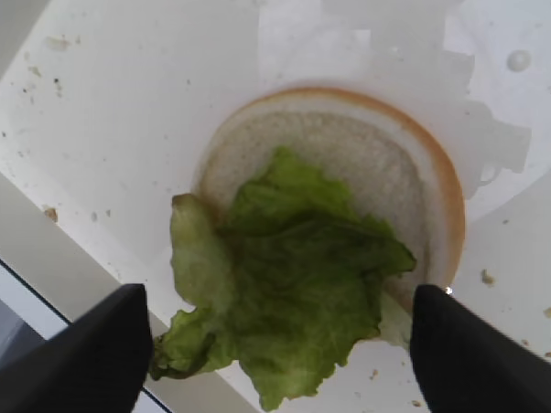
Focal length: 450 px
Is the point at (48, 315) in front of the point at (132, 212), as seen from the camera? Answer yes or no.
No.
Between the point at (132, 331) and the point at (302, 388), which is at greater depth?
The point at (302, 388).
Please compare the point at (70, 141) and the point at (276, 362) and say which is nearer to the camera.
The point at (276, 362).
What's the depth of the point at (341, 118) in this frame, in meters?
About 0.129 meters.
